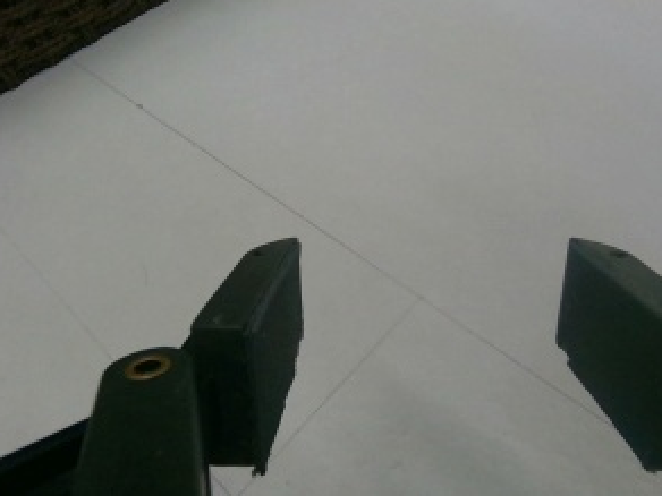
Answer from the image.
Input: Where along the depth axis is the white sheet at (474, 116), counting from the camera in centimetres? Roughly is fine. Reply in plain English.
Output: I'd say 24 centimeters.
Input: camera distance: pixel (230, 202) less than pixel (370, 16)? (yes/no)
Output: yes
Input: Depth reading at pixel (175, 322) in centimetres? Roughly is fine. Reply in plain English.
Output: Around 20 centimeters.
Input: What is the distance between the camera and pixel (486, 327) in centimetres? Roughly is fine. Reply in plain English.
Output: 17 centimeters or so.
